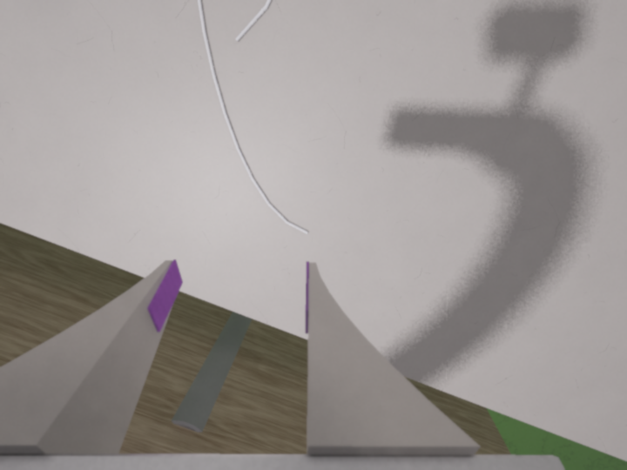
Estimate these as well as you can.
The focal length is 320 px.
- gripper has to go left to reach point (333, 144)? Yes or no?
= no
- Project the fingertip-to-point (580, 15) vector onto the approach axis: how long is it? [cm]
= 28.8
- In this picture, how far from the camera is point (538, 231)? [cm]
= 36.6
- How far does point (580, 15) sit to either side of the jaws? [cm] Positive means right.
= 27.5
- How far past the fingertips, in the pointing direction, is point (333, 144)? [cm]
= 26.9
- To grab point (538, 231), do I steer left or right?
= right
